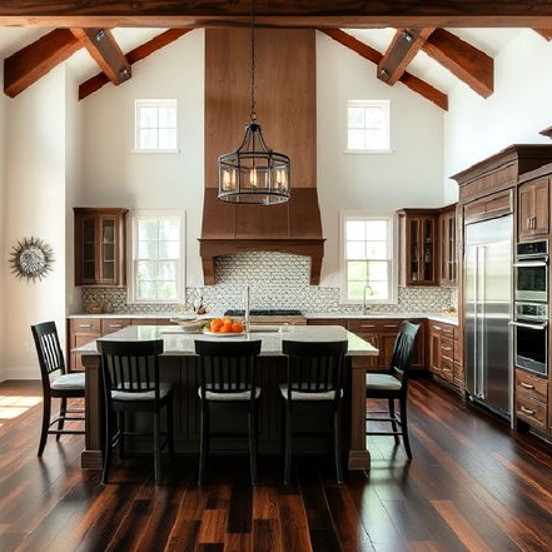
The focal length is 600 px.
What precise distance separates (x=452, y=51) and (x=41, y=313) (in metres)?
6.16

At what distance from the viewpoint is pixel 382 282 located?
29.1ft

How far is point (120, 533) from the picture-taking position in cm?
306

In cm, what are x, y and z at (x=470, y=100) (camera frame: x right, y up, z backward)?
(255, 231, -813)

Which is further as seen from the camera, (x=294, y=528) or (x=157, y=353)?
(x=157, y=353)

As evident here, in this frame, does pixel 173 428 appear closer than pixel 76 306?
Yes

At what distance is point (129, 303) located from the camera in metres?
8.56

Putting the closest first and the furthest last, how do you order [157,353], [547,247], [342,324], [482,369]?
1. [157,353]
2. [547,247]
3. [482,369]
4. [342,324]

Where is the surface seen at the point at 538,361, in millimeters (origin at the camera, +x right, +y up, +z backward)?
(2122, -692, -4971)

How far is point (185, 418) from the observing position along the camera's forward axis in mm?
4401

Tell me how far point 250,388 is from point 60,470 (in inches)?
58.2

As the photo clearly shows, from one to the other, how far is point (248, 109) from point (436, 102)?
110 inches

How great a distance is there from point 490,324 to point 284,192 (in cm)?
270

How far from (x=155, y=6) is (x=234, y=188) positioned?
229 cm

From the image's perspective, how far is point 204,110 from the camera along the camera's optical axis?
27.6 ft

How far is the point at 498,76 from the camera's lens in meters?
7.38

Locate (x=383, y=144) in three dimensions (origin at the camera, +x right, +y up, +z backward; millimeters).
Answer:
(1581, 1943, -9037)

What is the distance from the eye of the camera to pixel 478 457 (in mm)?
4543

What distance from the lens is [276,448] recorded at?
172 inches

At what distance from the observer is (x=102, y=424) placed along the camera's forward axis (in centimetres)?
420

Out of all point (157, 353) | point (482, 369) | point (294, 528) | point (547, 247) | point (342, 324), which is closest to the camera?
point (294, 528)

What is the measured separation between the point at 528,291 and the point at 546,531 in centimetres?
242

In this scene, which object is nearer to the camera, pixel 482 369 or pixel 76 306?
pixel 482 369
